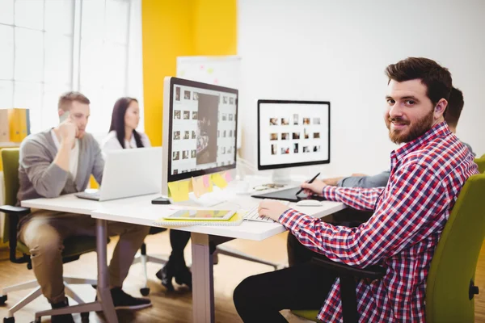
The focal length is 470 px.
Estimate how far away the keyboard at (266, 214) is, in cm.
165.1
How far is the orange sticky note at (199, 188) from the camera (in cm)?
203.3
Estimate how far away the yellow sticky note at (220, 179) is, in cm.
222.7
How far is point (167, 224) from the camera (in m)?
1.55
